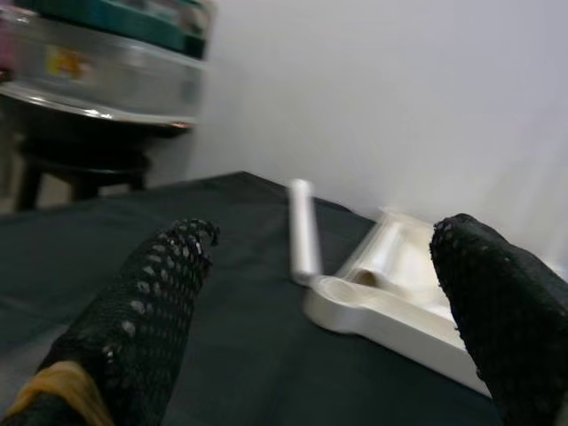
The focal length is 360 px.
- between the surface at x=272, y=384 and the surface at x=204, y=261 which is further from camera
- the surface at x=272, y=384
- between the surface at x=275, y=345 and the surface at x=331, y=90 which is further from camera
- the surface at x=331, y=90
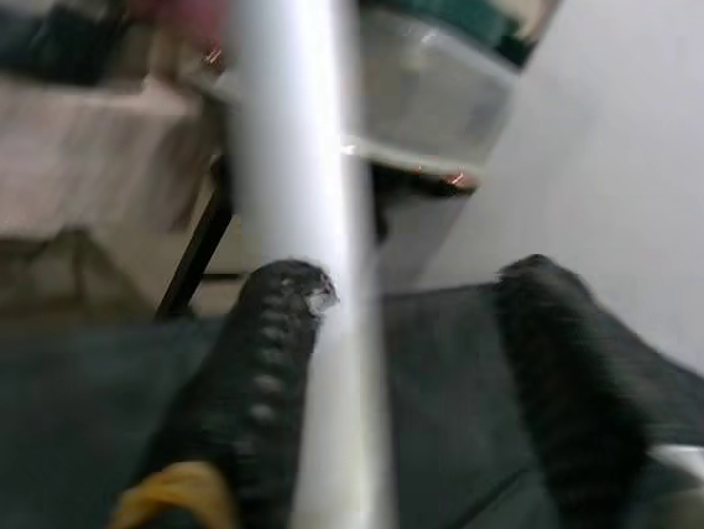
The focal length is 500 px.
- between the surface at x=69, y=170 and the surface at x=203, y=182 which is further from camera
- the surface at x=203, y=182
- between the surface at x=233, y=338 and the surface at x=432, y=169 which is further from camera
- the surface at x=432, y=169
